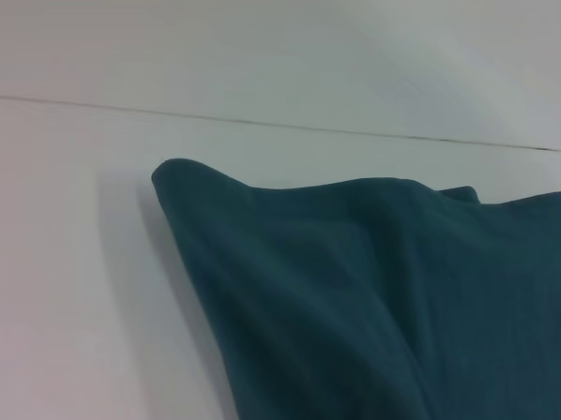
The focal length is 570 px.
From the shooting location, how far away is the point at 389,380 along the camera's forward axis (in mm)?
237

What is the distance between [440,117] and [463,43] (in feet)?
0.642

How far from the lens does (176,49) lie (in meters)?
0.417

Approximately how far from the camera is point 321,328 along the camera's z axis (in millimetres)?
246

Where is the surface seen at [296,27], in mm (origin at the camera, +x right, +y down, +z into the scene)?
(15, -164, 515)

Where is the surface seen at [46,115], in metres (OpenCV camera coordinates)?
(-0.129, -0.052, 0.317)

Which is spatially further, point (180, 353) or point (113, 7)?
point (113, 7)

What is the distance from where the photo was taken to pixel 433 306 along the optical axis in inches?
12.00

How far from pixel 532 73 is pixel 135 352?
56.8 cm

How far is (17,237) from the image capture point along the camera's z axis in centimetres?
25.4

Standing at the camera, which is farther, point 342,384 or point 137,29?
point 137,29

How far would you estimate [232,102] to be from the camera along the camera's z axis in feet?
1.282

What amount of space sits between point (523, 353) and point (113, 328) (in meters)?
0.212

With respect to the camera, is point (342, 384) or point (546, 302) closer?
point (342, 384)

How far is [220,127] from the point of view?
0.365m

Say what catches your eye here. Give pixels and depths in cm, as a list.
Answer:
- shirt (379, 304): 28.5 cm

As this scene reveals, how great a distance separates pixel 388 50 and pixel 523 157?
0.162 meters

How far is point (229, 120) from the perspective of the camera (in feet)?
1.229
